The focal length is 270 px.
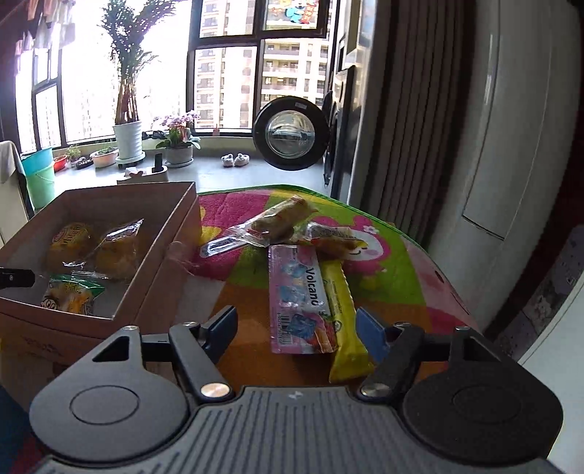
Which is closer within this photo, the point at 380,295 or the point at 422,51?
the point at 380,295

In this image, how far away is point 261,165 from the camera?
2.220 metres

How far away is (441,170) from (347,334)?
0.741 metres

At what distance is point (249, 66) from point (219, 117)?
59.0 centimetres

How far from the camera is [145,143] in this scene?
231.1 centimetres

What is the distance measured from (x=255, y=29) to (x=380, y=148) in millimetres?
2091

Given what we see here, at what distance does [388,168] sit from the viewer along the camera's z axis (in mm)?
748

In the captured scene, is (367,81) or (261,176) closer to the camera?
(367,81)

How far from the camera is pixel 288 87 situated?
87.12 inches

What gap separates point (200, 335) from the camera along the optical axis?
0.090 m

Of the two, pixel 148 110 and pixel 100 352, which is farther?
pixel 148 110

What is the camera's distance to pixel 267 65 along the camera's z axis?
2083 mm

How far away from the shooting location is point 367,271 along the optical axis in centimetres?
25.9

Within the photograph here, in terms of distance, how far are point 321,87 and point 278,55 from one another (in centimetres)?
50.3

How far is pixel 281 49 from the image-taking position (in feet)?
6.543

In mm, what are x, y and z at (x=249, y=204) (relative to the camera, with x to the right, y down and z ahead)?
(-64, -58, 370)

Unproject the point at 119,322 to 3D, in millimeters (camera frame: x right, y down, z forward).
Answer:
(-89, 39, 113)

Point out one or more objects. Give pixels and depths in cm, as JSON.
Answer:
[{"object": "yellow bar", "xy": [345, 328], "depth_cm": 17.5}, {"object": "box", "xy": [157, 261], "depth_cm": 17.8}, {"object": "desk", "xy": [254, 357], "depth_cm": 17.5}]
